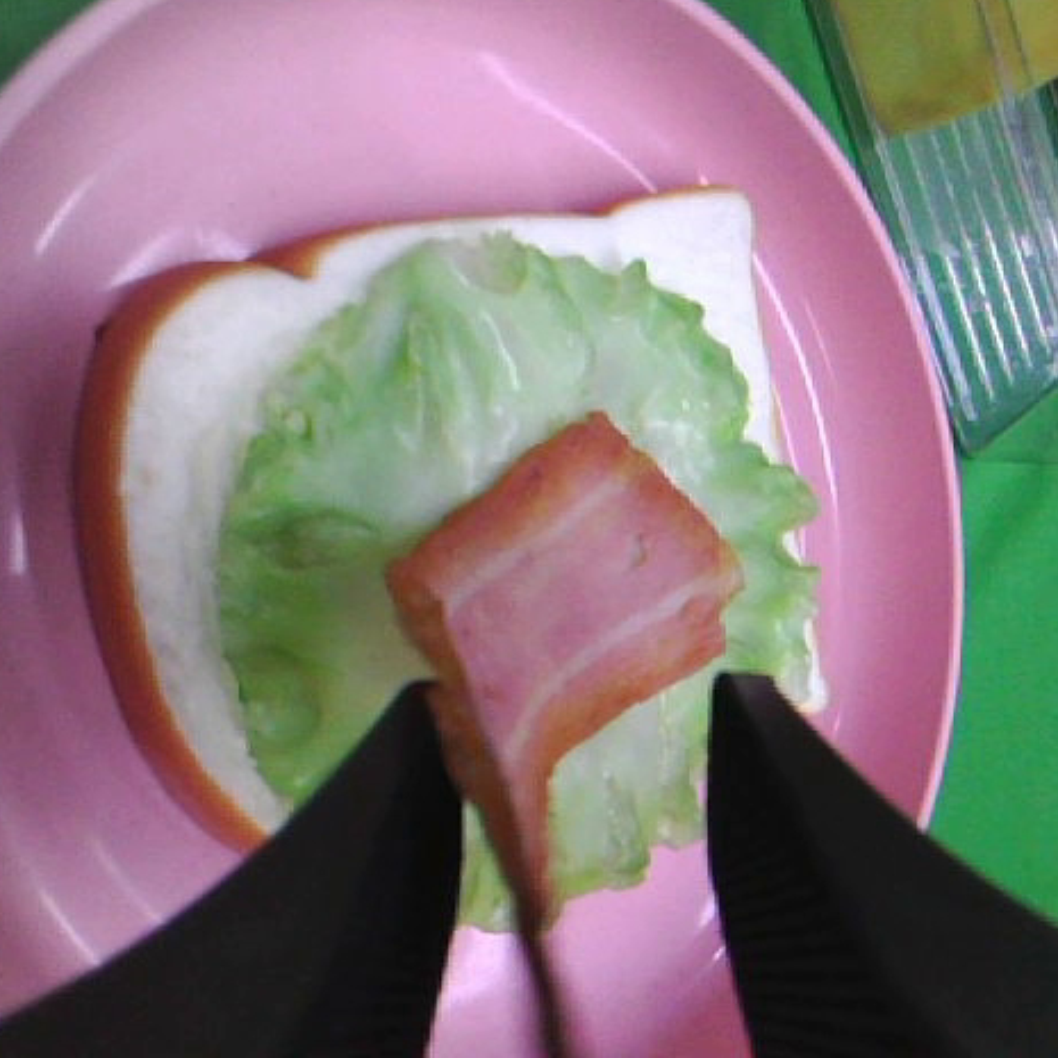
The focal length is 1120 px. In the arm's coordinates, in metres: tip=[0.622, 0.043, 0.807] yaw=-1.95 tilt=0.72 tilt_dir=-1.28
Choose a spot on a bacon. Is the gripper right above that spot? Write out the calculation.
Bacon: at (572, 592)
Spot straight below the gripper: (369, 693)
Error right in the picture ≈ 0.026 m
Error up in the picture ≈ 0.015 m
Picture right, in the arm's axes = (cos(yaw), sin(yaw)) = (cos(-1.95), sin(-1.95)) = (-0.370, -0.929)
Picture up, in the arm's axes = (-sin(yaw), cos(yaw)) = (0.929, -0.370)
Move = error right · picture right + error up · picture up = 0.026 · (-0.370, -0.929) + 0.015 · (0.929, -0.370) = (0.004, -0.030) m
Target = tip + move = (0.622, 0.043) + (0.004, -0.030) = (0.626, 0.013) m
Distance to move = √(0.004² + (-0.030)²) = 0.030 m
Lined up (within 0.02 m)? 0.030 ≥ 0.02, so no
